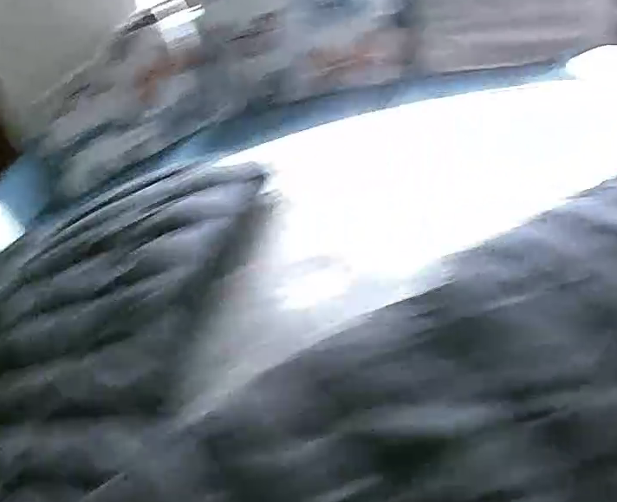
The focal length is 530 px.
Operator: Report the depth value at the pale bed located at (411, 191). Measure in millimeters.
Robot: 342mm or so.
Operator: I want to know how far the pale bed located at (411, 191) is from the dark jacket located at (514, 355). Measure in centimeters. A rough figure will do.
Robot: Straight line: 18cm.
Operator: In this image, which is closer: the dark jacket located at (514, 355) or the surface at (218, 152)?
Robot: The dark jacket located at (514, 355) is in front.
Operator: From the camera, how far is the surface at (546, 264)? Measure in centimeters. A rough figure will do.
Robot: Roughly 21cm.
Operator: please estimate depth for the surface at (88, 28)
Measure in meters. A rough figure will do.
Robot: 1.75m or so.
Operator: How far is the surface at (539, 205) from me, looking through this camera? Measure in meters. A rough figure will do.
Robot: 0.29m, roughly.
